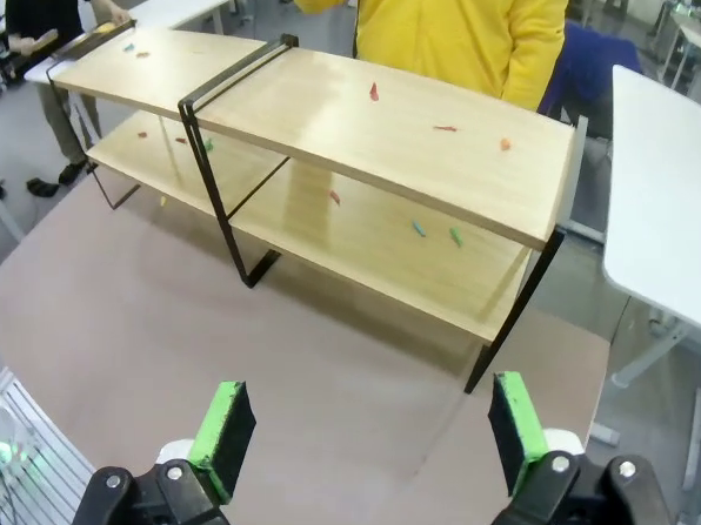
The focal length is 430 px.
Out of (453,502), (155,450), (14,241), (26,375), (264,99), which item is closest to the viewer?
(264,99)

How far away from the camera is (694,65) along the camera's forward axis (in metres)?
2.290

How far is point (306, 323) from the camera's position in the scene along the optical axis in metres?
0.668

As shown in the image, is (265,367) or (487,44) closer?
(265,367)

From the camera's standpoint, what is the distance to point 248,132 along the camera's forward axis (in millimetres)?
418

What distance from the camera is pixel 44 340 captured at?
0.646 metres

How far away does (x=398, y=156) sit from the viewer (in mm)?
387

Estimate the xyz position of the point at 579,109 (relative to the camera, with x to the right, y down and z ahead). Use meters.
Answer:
(1.020, -0.689, 1.628)

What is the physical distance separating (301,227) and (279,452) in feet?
1.035

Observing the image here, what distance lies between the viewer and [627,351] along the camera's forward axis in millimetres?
1227

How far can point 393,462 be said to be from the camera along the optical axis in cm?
53.3

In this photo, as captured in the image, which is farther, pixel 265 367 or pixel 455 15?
pixel 455 15

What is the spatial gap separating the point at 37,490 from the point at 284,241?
0.587 meters

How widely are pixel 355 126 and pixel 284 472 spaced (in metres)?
0.449

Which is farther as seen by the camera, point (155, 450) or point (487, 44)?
point (487, 44)

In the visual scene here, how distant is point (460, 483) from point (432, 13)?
82.2cm

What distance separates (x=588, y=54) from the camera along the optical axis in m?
1.456

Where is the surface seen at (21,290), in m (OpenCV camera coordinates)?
(-0.701, 0.058, 0.713)

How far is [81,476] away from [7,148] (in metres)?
3.065

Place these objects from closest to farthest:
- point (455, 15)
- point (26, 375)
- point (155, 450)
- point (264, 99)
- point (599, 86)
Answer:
point (264, 99), point (155, 450), point (26, 375), point (455, 15), point (599, 86)

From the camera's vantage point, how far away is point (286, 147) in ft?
1.329

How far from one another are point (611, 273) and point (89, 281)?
0.977 m

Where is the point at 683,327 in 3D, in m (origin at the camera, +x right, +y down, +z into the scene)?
(0.734, 0.141, 0.724)
